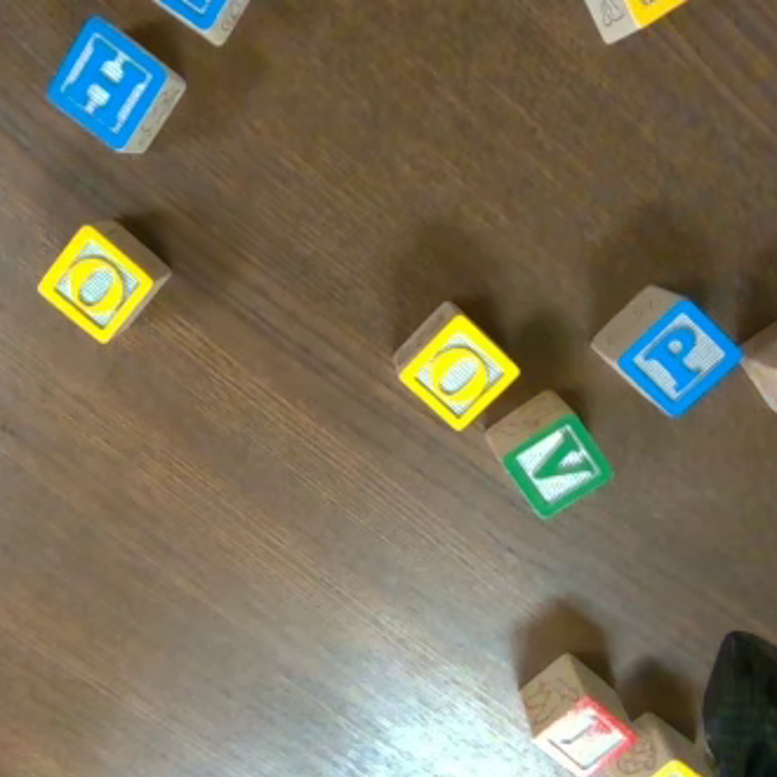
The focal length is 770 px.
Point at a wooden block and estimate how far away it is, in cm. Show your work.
Position in the image: (542, 443)
Edges: (518, 407), (578, 498)
Size in the image = √((578 − 518)² + (498 − 407)²) = 109 px
Actual size ≈ 3.9 cm
Distance = focal length × actual size ÷ size in the image = 770 × 3.9 ÷ 109 = 27.6 cm
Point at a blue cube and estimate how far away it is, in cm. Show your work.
Position in the image: (118, 90)
Edges: (87, 127), (143, 49)
Size in the image = √((143 − 87)² + (127 − 49)²) = 96 px
Actual size ≈ 3.0 cm
Distance = focal length × actual size ÷ size in the image = 770 × 3.0 ÷ 96 = 24.1 cm
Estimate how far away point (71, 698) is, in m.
0.356
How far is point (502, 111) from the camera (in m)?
0.264
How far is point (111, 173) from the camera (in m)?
0.281
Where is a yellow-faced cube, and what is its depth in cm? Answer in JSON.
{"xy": [662, 773], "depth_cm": 30.6}
